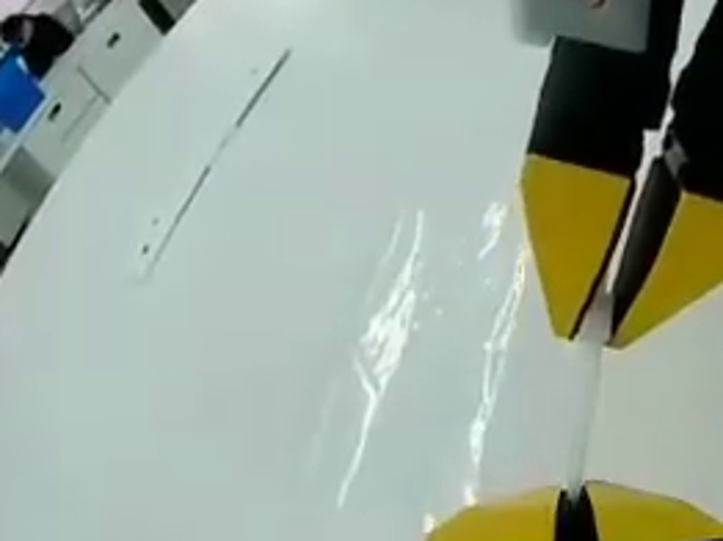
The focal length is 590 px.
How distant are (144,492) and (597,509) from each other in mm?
354

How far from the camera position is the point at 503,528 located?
0.093m

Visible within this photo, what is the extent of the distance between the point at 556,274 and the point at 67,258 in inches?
28.84

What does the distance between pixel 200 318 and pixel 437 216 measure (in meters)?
0.203

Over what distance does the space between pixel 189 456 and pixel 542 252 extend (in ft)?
1.004

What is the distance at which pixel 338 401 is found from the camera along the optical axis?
0.305 m

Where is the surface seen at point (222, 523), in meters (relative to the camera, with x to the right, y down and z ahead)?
(-0.089, 0.141, 0.309)

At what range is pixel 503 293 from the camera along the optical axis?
277 mm

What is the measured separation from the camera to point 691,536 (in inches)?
3.01

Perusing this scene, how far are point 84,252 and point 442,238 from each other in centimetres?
53.1

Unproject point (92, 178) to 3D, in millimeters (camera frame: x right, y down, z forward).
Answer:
(-430, -126, 836)

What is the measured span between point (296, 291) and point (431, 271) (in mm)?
102

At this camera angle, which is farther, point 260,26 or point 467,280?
point 260,26

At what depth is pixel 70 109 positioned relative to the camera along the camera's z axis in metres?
2.104

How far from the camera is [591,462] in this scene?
0.207 metres

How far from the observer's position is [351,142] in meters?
0.438

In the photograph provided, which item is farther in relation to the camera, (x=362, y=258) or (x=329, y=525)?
(x=362, y=258)

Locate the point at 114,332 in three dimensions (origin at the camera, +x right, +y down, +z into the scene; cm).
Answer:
(-23.5, 5.9, 51.0)

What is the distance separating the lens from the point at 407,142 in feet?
1.300

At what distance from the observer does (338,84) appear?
513 mm

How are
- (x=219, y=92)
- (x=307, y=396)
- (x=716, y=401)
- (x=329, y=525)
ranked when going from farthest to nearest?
(x=219, y=92) > (x=307, y=396) > (x=329, y=525) > (x=716, y=401)

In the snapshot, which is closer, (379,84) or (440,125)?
(440,125)

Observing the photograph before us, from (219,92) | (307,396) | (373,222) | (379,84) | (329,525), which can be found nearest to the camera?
(329,525)
